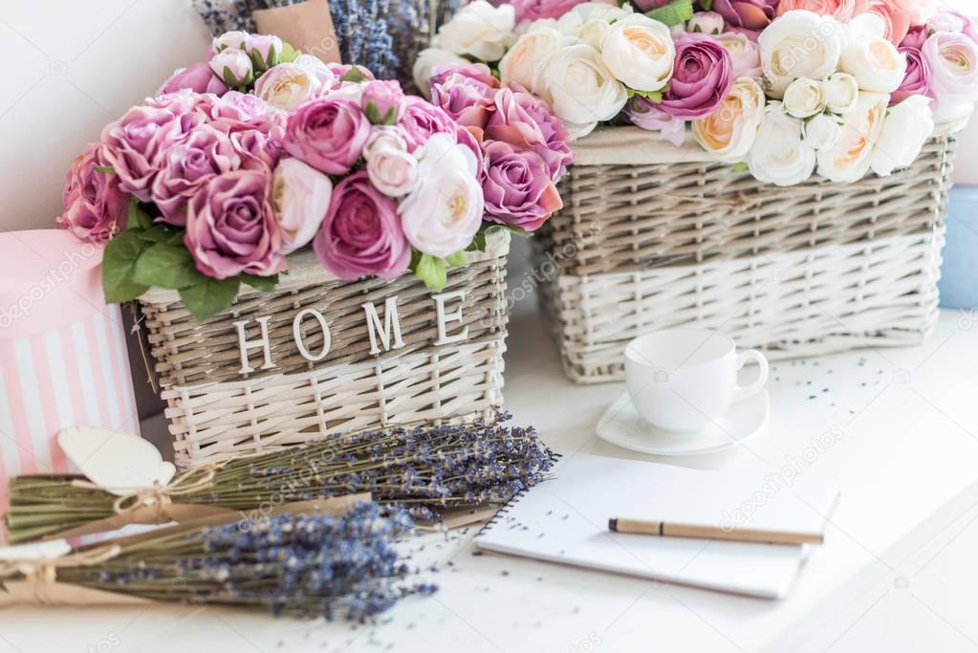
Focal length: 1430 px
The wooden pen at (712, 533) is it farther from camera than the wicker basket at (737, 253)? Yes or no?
no
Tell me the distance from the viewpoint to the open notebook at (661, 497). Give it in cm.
about 96.5 centimeters
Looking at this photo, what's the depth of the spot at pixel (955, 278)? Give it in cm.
about 126.4 centimeters
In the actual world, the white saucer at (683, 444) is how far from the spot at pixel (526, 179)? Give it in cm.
about 22.6 centimeters
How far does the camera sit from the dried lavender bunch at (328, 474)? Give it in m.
about 0.962 meters
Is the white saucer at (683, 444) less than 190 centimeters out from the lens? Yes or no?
yes
